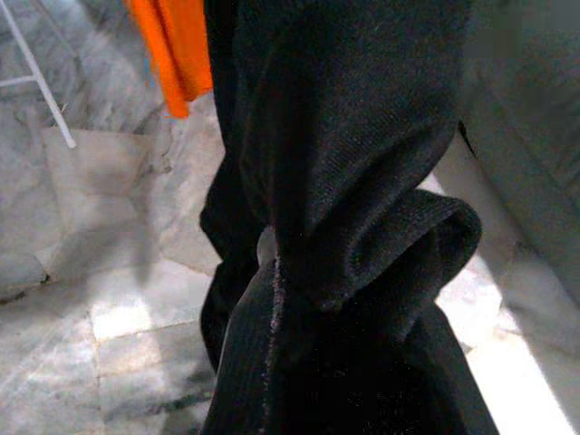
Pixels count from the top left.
1. How far from the black cloth at (x=344, y=181) is the surface at (x=144, y=256)? Use millimeters. Just the number.
835
2. How far from the surface at (x=96, y=134) is the surface at (x=544, y=260)? Use millimeters. Just the number.
1143
3. How far from the surface at (x=110, y=386) is the surface at (x=92, y=205)? Use millimeters. Just the number.
418
4. How far from the surface at (x=180, y=346) is the surface at (x=54, y=70)? Use millimeters. Just the number.
963
5. Say the depth of the black cloth at (x=344, y=181). Use millimeters. Just the number.
56
